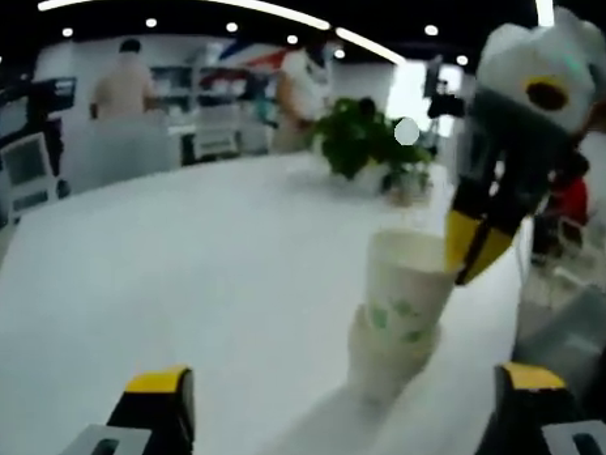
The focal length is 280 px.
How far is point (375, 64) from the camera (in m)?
4.874
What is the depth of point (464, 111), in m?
0.161
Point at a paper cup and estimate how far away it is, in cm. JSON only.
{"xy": [408, 280], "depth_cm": 16.3}
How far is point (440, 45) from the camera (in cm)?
377.8
